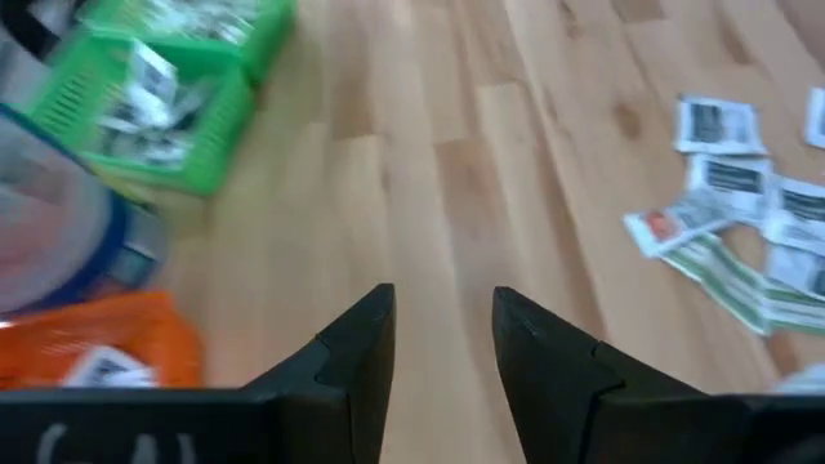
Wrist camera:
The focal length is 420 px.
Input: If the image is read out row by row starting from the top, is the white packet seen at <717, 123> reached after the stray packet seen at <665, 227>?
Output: No
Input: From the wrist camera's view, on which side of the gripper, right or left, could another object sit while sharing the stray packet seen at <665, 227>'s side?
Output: Right
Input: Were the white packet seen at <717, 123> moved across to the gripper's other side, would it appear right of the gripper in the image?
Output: No
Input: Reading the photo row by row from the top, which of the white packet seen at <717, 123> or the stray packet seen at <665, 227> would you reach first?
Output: The white packet
